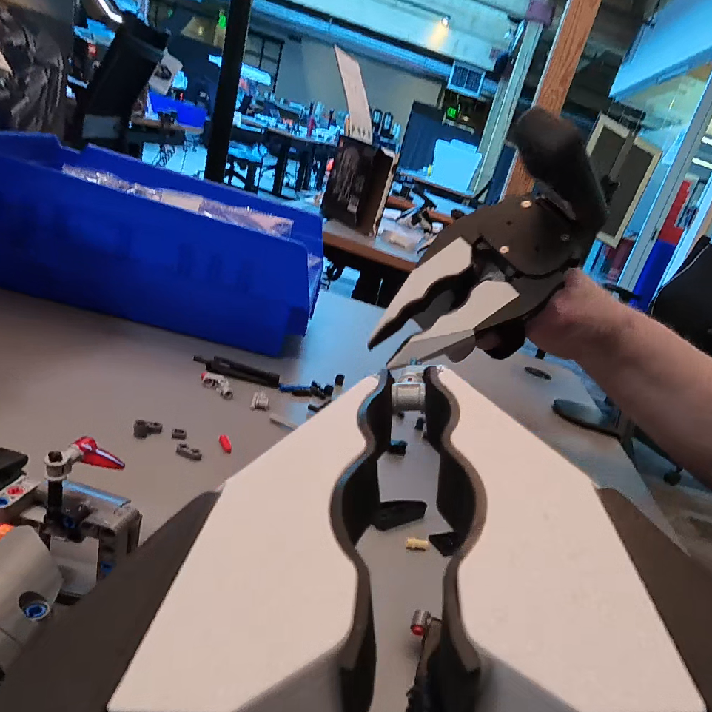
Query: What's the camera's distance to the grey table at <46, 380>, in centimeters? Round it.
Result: I'd say 39cm.
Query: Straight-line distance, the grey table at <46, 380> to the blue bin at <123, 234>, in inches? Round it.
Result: ~6in
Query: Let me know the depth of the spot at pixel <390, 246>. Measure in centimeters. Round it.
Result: The camera is 192cm from the spot at pixel <390, 246>.
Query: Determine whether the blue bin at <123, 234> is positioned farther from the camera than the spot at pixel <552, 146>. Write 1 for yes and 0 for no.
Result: 1
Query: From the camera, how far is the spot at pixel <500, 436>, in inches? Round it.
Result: 4in, roughly.
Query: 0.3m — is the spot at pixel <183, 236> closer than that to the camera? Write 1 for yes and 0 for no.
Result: 0
